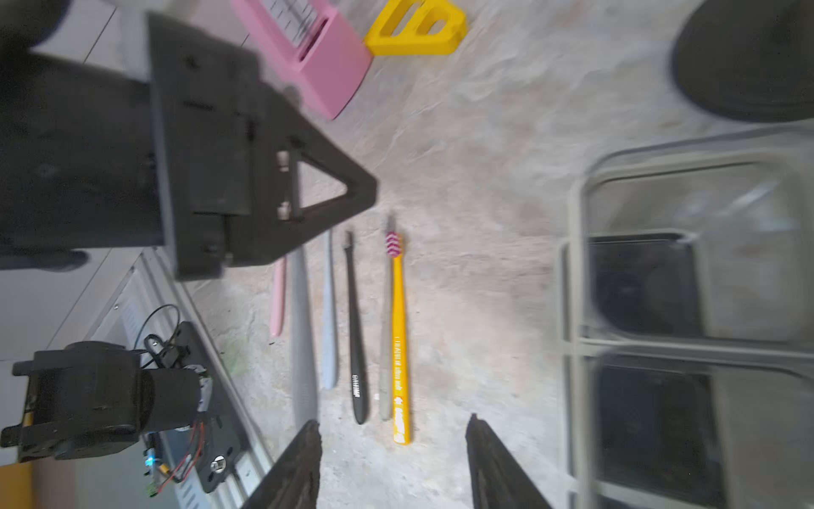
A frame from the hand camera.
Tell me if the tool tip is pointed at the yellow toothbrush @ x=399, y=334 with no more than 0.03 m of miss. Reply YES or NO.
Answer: NO
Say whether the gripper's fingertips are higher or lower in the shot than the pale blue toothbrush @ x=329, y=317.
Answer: Lower
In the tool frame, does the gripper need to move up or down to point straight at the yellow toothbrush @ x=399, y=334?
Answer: Down
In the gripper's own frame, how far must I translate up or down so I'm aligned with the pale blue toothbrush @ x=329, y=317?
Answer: Down: 0.095 m
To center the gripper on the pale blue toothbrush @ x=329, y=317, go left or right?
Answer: Left
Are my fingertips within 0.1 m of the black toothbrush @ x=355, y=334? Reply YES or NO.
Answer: NO
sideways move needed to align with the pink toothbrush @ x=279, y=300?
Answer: Left: 0.142 m
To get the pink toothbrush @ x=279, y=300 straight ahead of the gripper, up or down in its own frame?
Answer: Down
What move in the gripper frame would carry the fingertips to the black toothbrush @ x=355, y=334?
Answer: Left: 0.041 m / down: 0.095 m / forward: 0.167 m
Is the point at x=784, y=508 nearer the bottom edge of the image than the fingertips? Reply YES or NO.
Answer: YES
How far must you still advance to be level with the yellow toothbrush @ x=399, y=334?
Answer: 0.150 m
